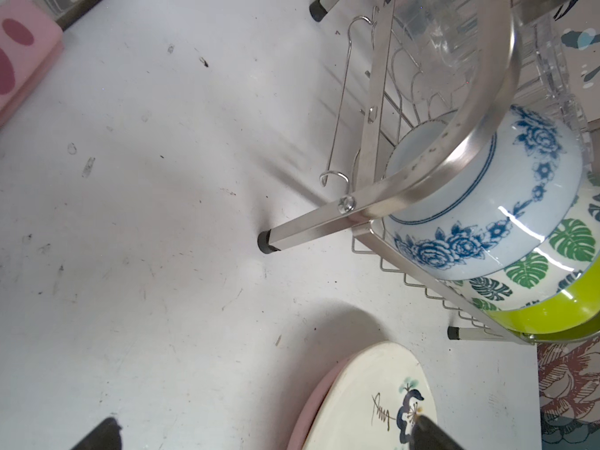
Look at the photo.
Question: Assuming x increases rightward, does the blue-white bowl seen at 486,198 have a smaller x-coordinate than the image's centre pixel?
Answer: no

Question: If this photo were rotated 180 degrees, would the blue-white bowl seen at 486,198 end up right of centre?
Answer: no

